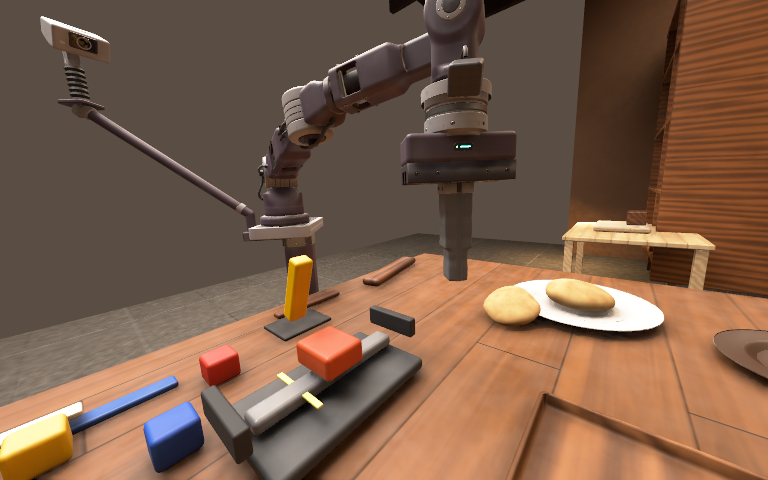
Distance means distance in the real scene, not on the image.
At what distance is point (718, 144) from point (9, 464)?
11.465 feet

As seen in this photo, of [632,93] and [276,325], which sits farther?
[632,93]

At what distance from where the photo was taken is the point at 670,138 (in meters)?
2.181

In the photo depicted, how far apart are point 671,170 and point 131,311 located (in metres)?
5.028

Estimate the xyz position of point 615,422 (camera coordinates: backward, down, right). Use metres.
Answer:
(-0.296, 0.199, 0.252)

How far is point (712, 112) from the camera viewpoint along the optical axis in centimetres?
202.3

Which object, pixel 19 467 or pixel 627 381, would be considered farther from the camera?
pixel 627 381

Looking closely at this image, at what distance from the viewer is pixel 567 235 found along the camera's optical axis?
2.331 metres

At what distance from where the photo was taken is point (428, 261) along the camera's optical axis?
107.0 centimetres

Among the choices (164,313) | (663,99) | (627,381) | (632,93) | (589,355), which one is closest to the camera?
(627,381)

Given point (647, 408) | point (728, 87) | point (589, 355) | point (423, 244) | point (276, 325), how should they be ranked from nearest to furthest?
1. point (647, 408)
2. point (589, 355)
3. point (276, 325)
4. point (728, 87)
5. point (423, 244)

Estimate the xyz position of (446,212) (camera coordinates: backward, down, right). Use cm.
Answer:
(-28.7, -2.9, 6.6)

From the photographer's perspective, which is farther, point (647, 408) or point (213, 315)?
point (213, 315)

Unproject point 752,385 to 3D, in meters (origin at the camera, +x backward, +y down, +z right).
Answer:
(-0.365, 0.196, 0.496)

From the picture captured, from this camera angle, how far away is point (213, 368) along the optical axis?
1.317 ft

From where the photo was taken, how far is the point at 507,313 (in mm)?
539

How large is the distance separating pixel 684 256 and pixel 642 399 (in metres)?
2.854

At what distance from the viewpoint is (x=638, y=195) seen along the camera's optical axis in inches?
141.86

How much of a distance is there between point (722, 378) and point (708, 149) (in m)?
2.754

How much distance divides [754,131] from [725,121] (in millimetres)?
169

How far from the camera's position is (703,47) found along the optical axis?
2002 millimetres

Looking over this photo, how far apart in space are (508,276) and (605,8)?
480.1cm

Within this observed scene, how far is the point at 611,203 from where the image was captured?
3.795 m
